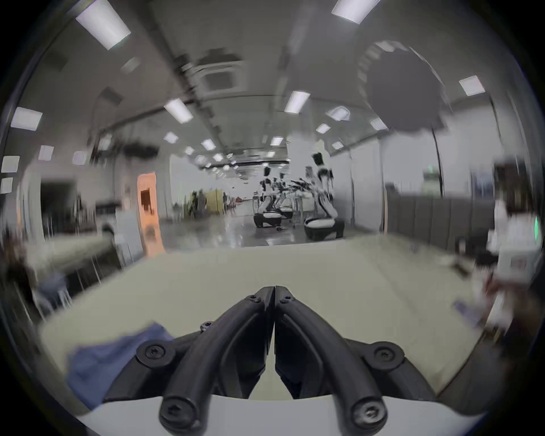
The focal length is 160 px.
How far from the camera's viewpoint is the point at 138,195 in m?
6.00

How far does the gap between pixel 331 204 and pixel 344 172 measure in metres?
1.44

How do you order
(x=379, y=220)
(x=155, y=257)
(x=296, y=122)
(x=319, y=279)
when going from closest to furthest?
(x=319, y=279)
(x=155, y=257)
(x=379, y=220)
(x=296, y=122)

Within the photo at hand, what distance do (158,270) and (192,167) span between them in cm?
782.7

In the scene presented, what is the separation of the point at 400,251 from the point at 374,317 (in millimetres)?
678

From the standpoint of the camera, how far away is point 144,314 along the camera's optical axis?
1.226 feet

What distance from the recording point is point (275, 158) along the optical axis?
8.06 meters

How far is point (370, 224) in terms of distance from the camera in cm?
290.2

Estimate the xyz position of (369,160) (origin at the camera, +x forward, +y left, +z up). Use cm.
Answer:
(267.0, -190.4, 114.4)

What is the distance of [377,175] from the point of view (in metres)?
2.52

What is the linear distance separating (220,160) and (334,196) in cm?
581.7

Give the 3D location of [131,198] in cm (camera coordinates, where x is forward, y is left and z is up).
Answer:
(575.1, 675.9, 99.5)

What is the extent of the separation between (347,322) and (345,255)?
1.878ft

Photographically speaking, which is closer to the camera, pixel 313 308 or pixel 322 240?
pixel 313 308

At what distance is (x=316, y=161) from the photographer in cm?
272.6

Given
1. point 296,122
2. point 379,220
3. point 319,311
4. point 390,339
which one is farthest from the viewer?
point 296,122

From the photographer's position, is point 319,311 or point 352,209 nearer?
point 319,311

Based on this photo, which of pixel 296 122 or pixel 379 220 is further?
pixel 296 122

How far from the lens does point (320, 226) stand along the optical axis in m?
2.64

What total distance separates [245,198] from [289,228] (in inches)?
178.21

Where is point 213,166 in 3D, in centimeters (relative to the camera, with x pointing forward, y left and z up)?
(741.8, 295.2, 260.2)

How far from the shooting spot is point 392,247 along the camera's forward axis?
0.89 metres

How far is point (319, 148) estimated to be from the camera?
3.72 meters
